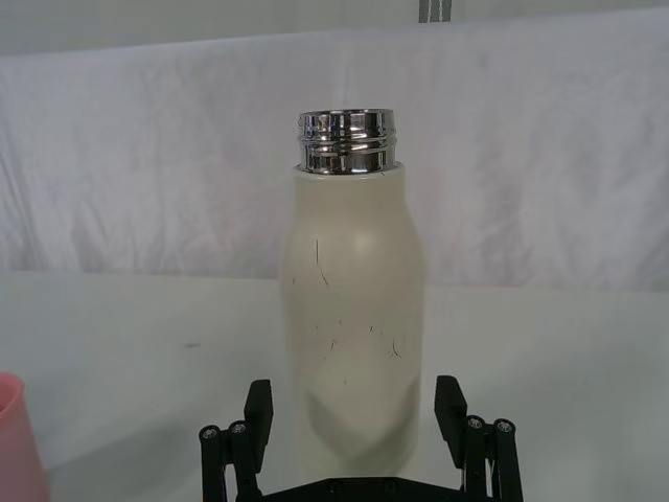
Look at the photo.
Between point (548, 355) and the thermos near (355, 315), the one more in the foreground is the thermos near (355, 315).
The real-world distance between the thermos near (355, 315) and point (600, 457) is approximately 9.0 in.
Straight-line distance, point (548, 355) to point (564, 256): 8.8 in.
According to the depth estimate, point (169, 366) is 15.4 in from the camera.
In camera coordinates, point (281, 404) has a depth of 13.2 in.
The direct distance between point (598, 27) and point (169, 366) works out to 23.0 in.
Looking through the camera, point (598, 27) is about 18.0 in away.
